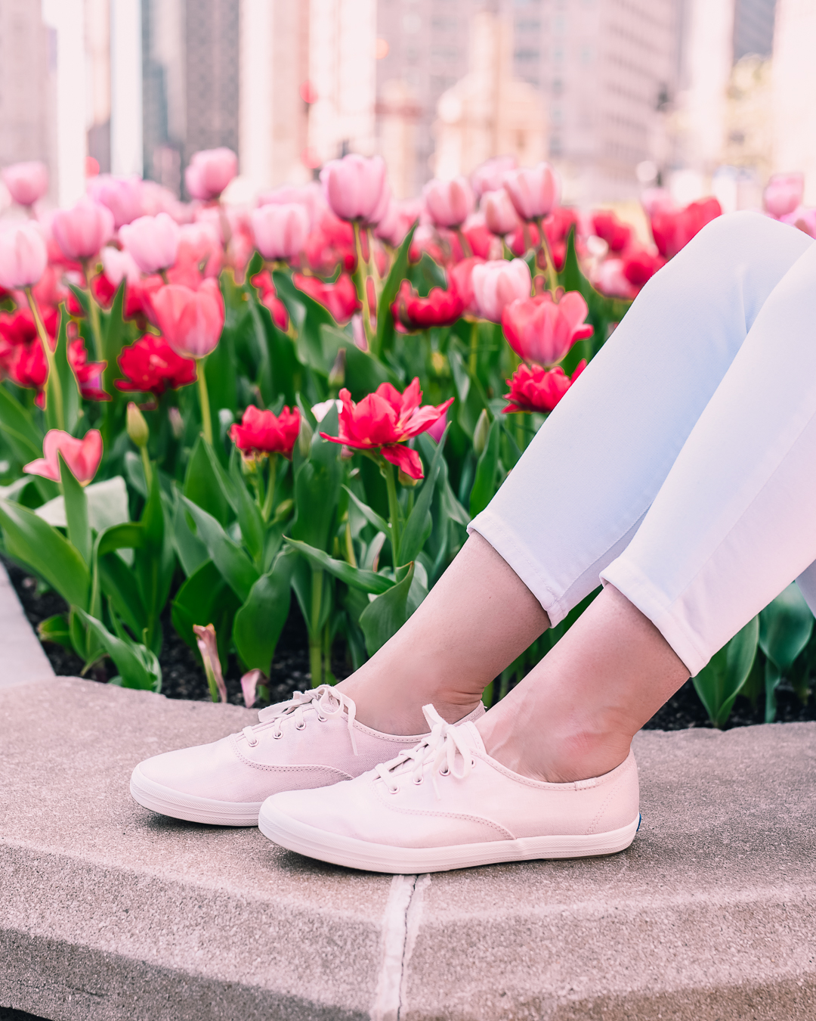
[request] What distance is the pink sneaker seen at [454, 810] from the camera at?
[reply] 105.5 centimeters
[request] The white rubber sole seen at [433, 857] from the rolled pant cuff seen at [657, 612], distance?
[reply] 22.5 centimeters
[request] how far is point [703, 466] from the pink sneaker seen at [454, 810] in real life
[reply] 28.6 centimeters
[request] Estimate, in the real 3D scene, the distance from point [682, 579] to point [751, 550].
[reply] 4.9 centimeters
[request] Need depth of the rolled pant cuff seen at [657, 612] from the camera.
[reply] 101.0 centimeters
